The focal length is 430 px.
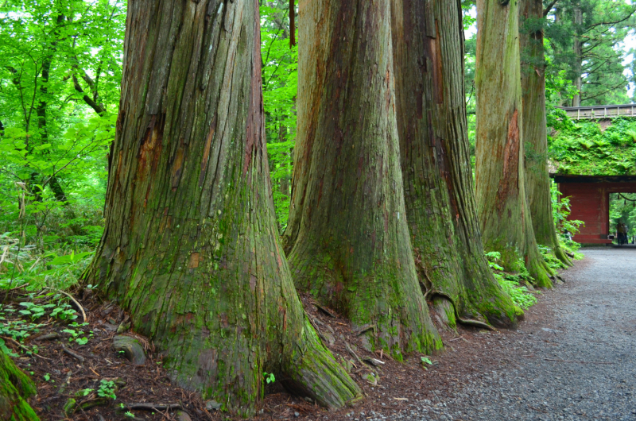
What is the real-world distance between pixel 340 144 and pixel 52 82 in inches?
309

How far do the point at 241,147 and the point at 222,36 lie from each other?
2.43ft

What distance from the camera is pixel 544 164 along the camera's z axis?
12.5 meters

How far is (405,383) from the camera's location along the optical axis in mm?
3434

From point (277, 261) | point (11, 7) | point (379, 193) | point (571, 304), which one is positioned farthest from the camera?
point (11, 7)

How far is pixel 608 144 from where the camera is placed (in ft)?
65.8

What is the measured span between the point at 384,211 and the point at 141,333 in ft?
7.95

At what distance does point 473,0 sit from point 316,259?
535 inches

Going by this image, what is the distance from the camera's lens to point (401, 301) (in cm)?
402

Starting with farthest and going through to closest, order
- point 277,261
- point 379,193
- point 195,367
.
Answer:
point 379,193 → point 277,261 → point 195,367

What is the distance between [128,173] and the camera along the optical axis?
2.92 m

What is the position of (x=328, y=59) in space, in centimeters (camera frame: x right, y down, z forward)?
(12, -162, 458)

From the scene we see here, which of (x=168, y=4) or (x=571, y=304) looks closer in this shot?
(x=168, y=4)

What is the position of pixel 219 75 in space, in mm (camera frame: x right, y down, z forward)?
(-655, -905, 2844)

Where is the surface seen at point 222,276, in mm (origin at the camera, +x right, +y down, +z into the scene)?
(-612, 423, 2746)

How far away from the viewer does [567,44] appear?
543 inches

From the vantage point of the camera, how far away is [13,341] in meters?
2.35

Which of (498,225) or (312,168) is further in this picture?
(498,225)

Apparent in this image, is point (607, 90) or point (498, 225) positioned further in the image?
point (607, 90)

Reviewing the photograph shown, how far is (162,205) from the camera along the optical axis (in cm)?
279

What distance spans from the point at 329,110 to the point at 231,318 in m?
2.57

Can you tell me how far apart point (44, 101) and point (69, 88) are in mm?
1363

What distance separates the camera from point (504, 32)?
8984 mm
